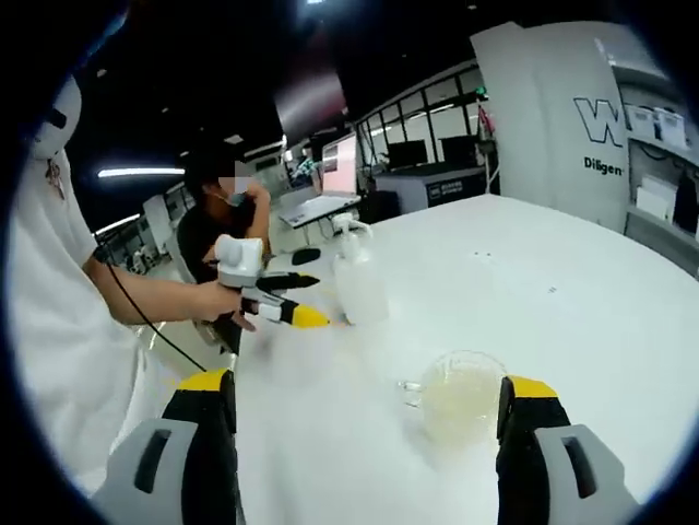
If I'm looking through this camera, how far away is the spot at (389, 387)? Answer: 0.281 m
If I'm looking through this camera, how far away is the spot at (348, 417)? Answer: 0.249 m
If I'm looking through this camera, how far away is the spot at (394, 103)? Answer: 4.002 m
